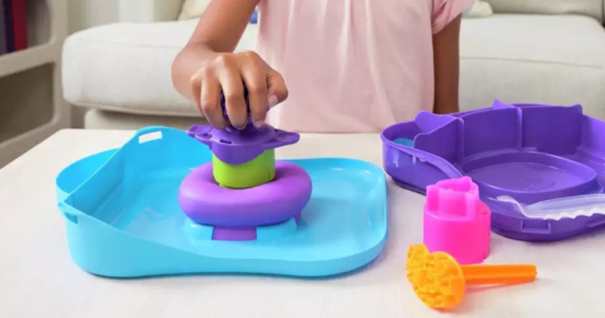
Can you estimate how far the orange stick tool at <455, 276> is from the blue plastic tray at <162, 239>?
The distance of the blue plastic tray at <162, 239> from the orange stick tool at <455, 276> is about 23.6 cm.

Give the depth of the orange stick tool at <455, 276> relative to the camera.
Measured from the camera, the orange stick tool at <455, 276> is 74.1 cm away.

